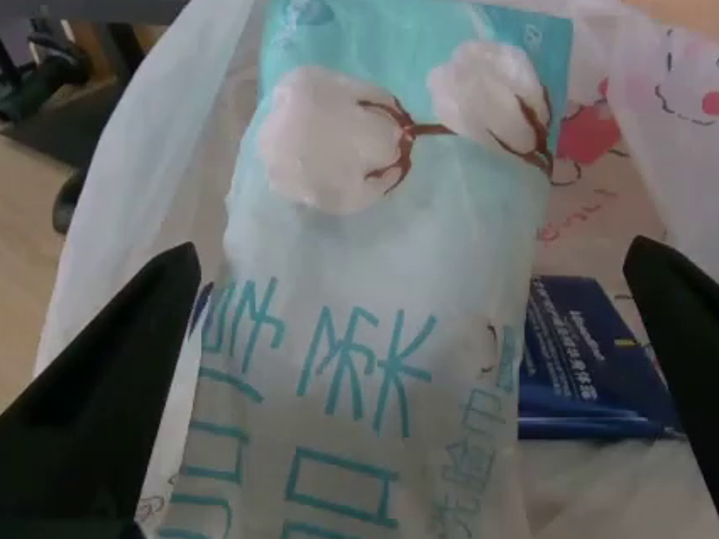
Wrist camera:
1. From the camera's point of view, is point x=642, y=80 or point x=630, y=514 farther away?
Point x=642, y=80.
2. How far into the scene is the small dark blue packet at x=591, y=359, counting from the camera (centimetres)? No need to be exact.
~20 cm.
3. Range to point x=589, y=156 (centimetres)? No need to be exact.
~31 cm.
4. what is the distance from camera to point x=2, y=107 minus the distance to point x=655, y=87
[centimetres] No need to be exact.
~40 cm.
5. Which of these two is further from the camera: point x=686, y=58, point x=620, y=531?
Point x=686, y=58.
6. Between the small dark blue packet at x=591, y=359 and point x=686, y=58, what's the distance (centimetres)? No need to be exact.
~15 cm.
